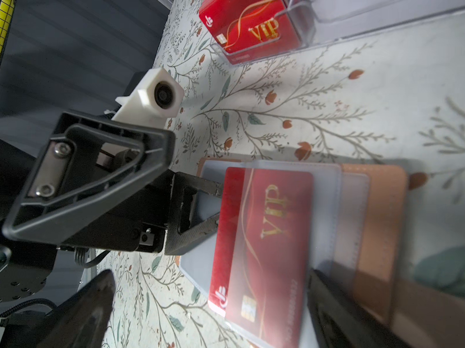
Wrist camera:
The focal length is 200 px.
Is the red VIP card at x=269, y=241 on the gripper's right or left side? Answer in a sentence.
Horizontally, the red VIP card at x=269, y=241 is offset from the gripper to the right.
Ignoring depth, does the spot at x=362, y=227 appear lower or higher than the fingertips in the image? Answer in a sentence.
The spot at x=362, y=227 is higher in the image.
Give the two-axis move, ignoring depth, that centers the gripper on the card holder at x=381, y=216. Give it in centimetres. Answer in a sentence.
Lining the jaws up with the card holder at x=381, y=216 requires a translation of 7.1 centimeters to the right and 3.5 centimeters up.
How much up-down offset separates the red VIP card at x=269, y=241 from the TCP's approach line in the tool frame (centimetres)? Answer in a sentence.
To line the gripper up with the red VIP card at x=269, y=241 in its own frame, it must move 0.5 centimeters up.
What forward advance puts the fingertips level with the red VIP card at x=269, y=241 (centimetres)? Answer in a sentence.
Moving straight along its axis, the tool tip reaches the level of the red VIP card at x=269, y=241 after 1.8 centimeters.
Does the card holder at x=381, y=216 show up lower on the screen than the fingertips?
No.
